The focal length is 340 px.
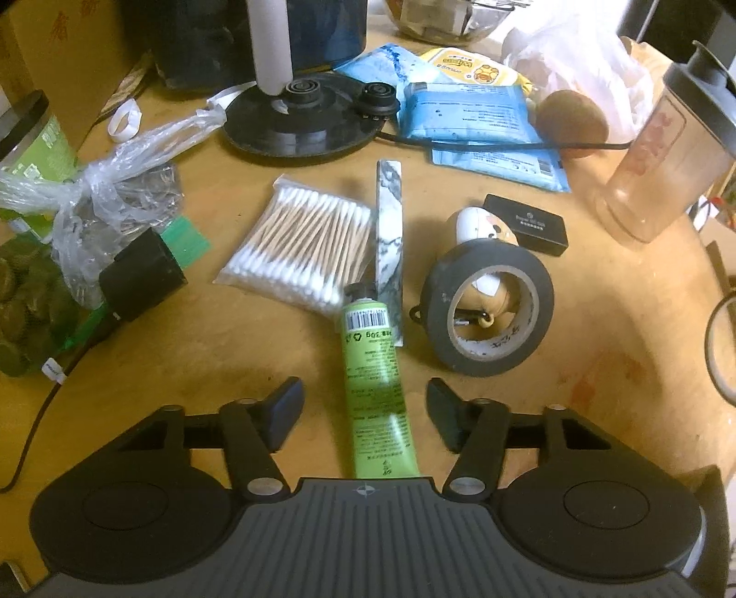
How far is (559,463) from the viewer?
61mm

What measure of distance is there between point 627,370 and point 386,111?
0.307 metres

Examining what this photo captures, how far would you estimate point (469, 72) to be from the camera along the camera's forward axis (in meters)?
0.305

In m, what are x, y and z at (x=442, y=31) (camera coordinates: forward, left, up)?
(0.381, -0.114, 0.414)

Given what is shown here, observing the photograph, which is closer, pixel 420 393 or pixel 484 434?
pixel 484 434

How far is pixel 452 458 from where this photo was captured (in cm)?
17.6

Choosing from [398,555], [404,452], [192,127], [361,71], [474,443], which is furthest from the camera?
[361,71]

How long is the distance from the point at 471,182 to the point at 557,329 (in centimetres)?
14.2

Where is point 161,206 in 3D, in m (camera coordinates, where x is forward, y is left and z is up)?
(0.220, 0.157, 0.076)

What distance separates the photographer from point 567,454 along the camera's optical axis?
6.4cm

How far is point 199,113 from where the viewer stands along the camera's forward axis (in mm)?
211

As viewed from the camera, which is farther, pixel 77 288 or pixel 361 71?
pixel 361 71

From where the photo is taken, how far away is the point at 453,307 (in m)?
0.165

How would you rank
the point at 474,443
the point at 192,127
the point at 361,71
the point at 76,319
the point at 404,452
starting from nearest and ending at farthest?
the point at 474,443, the point at 404,452, the point at 76,319, the point at 192,127, the point at 361,71

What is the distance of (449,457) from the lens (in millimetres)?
176

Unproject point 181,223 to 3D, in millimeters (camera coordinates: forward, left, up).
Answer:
(222, 137, 61)

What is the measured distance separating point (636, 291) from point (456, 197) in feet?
0.652

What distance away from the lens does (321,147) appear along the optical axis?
253 mm

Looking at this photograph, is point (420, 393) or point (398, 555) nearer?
point (398, 555)

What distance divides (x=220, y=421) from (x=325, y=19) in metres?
0.389

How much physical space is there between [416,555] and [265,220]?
0.198 meters

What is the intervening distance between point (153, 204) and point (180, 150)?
5.2 cm

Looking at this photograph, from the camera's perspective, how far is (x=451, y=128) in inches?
10.51
